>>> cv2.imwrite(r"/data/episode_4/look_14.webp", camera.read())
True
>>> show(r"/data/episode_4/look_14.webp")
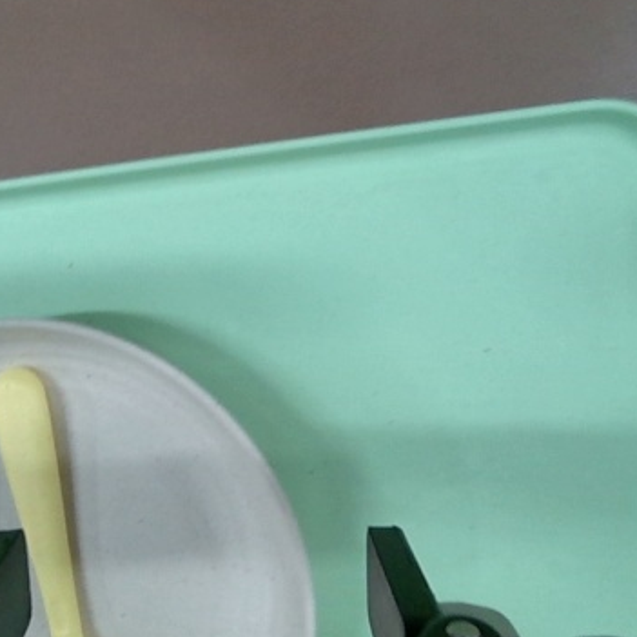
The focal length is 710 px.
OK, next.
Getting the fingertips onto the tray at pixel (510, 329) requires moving 10.2 cm to the right, 3.9 cm up and 7.7 cm forward.
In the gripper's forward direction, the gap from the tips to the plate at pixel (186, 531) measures 8.7 cm.
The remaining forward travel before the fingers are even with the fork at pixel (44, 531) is 8.6 cm.
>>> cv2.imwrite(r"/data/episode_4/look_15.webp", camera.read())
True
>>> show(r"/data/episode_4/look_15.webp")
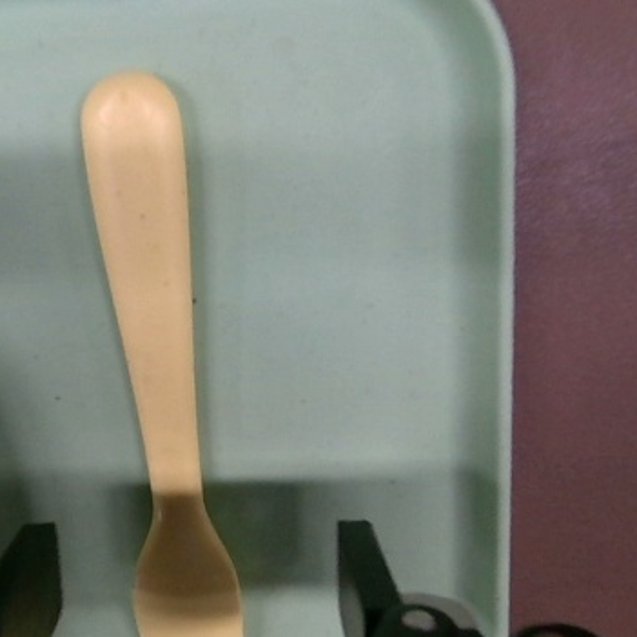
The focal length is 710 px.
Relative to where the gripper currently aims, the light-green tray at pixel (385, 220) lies 4.3 cm to the right and 7.7 cm up.
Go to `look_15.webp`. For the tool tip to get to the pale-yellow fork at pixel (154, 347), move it 0.9 cm to the left, 4.9 cm up and 0.1 cm back.
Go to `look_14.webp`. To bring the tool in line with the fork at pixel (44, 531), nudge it left.
